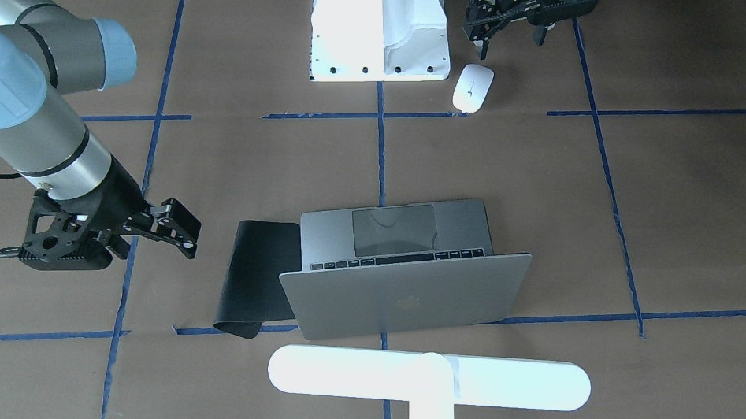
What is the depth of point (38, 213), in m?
0.884
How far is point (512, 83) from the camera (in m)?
1.042
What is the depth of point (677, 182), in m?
0.967
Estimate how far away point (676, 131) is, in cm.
101.4
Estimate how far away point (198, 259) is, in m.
0.867
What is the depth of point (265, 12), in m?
1.084
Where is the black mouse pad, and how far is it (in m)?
(253, 294), 0.838 m
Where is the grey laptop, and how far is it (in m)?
(365, 272), 0.651 m
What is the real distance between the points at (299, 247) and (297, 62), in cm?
39.0
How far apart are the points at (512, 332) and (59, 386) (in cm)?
66.6
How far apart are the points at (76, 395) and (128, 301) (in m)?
0.150
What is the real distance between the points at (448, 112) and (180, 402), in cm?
66.1
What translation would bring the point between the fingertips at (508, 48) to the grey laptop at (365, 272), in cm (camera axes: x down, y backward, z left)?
32.4, 14.1, 19.3
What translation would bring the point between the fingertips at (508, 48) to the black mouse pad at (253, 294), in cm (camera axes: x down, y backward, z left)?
36.1, -4.6, 38.6
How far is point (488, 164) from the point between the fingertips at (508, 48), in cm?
22.3
